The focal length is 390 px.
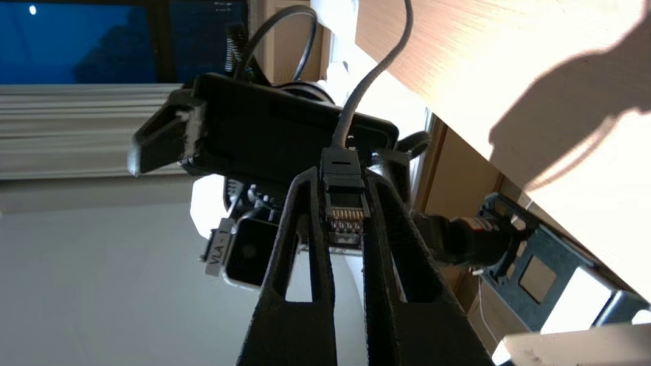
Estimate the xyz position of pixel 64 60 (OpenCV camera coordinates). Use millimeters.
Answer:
(-1518, -712, 2215)

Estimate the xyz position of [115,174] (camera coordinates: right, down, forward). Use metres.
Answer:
(-1.325, -0.056, 2.413)

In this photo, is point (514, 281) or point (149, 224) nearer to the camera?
point (514, 281)

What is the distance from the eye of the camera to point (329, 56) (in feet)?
7.638

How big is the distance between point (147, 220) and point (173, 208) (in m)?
0.181

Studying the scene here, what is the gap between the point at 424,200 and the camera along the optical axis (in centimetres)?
156.1

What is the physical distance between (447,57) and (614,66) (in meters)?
0.325

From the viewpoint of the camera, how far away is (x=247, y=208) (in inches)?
10.58

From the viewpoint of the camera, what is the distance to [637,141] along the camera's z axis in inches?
15.60

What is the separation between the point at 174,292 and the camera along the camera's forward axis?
1.934 metres

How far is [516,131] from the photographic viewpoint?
1.827ft

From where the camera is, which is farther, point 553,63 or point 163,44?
point 163,44

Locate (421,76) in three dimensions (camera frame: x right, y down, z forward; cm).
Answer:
(19.3, -21.3, 80.6)

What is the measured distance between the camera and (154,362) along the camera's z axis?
1.625 m

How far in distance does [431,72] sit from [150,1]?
202.3 cm

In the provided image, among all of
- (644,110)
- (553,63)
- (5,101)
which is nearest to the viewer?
(644,110)

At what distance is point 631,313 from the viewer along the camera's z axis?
46.4 cm

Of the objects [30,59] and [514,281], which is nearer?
[514,281]

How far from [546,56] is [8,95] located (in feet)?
8.468

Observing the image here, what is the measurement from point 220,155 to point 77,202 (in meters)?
2.654

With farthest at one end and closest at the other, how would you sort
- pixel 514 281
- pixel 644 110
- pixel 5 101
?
1. pixel 5 101
2. pixel 514 281
3. pixel 644 110

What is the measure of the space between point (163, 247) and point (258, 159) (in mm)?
2194

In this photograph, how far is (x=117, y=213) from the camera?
7.798 ft
